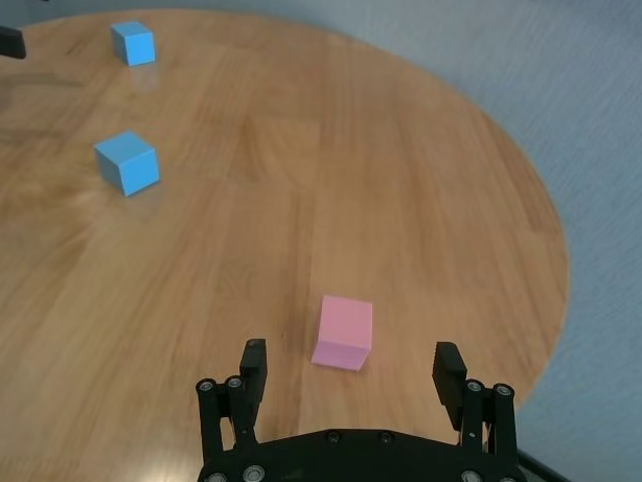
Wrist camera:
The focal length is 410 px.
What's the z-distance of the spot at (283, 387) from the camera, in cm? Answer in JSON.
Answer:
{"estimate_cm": 23}
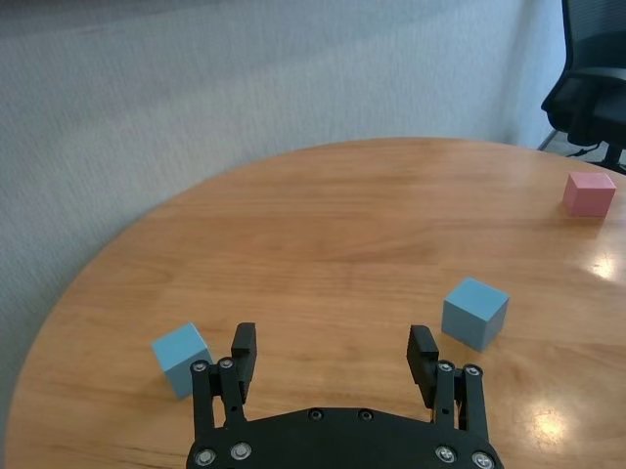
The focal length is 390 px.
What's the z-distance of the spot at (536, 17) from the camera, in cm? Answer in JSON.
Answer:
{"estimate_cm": 146}
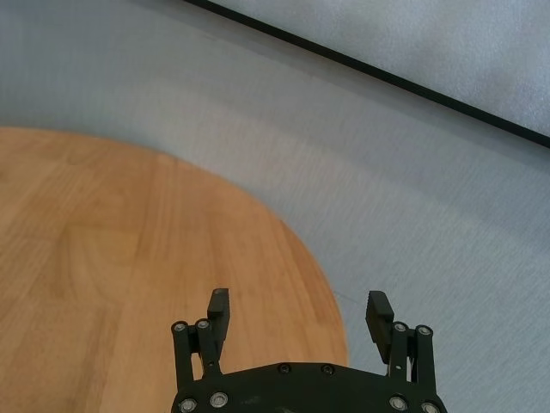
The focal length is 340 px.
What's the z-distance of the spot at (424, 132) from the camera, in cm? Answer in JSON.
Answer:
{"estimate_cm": 47}
